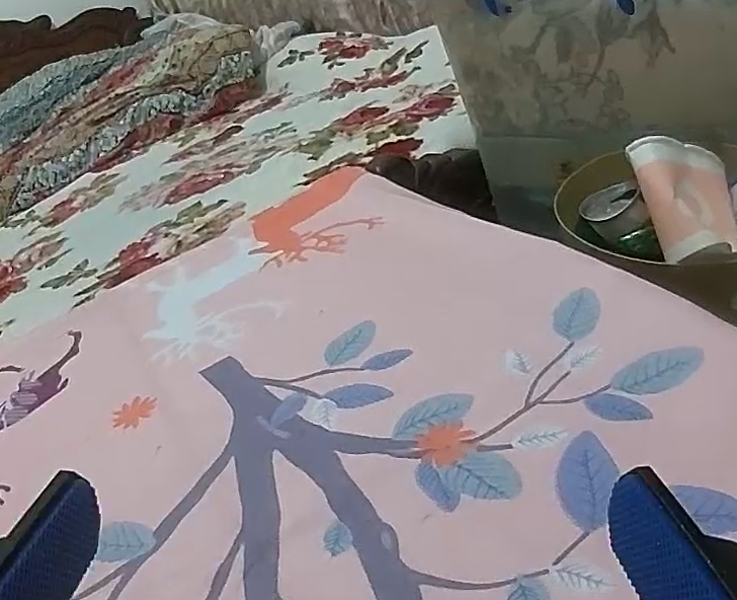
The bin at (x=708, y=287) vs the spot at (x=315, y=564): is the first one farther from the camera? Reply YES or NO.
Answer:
YES
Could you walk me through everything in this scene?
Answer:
A pink sheet printed with a grey-purple tree, blue leaves and orange flowers fills most of the view, with two dark blue gripper fingers at the lower edges. Behind it are a white cloth with red flowers and a bunched-up patterned fabric on the left. On the right, a translucent plastic container stands behind a round bin holding a crumpled cup and a can.
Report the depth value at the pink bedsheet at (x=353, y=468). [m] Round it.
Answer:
0.29
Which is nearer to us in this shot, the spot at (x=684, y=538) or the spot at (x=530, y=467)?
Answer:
spot at (x=684, y=538)
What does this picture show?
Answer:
A gripper's two blue fingers are over a pink sheet with a tree and leaf print, with floral fabric and a bin of trash in the background.
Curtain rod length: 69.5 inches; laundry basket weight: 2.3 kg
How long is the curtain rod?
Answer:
69.5 inches
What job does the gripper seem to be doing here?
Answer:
Possibly handling or straightening the pink sheet
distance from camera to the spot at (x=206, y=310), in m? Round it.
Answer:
0.48
